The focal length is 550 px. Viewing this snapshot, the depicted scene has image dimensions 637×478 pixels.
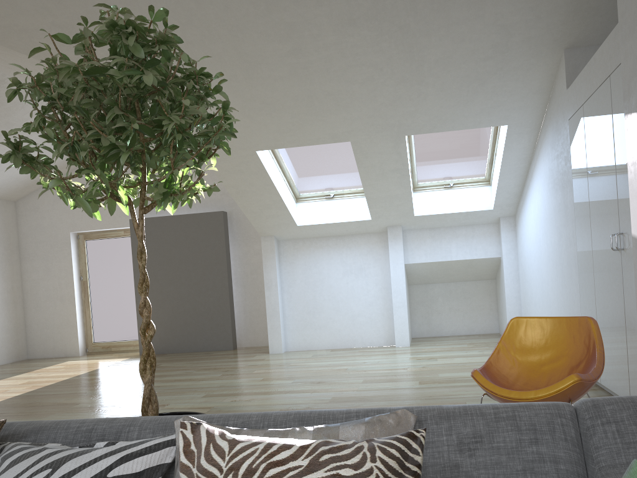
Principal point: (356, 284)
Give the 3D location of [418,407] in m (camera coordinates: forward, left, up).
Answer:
(1.46, -0.17, -0.33)

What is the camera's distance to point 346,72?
492 cm

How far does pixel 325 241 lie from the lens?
810 cm

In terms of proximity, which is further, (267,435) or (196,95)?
(196,95)

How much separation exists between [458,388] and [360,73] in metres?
2.93

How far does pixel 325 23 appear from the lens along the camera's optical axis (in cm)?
441

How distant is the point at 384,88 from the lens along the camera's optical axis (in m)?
5.12

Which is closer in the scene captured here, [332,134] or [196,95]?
[196,95]

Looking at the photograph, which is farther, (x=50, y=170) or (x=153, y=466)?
(x=50, y=170)

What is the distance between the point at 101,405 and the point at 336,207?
394cm

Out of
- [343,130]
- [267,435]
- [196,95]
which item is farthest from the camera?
[343,130]

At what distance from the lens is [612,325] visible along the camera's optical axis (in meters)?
3.93

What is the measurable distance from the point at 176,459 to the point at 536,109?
5.12 m

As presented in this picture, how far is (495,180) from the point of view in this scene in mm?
6949

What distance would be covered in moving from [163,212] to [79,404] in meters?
4.67

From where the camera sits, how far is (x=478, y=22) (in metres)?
4.42

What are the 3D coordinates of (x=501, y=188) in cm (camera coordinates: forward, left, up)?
(688, -180, 120)

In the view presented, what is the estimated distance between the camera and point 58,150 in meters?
1.70

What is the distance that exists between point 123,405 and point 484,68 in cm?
450

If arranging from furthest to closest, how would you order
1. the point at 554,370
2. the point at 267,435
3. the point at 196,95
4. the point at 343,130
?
1. the point at 343,130
2. the point at 554,370
3. the point at 196,95
4. the point at 267,435

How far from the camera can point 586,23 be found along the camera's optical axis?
4.46 m

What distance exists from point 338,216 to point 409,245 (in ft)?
3.70

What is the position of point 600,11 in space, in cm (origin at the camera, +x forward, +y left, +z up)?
(434, -192, 215)
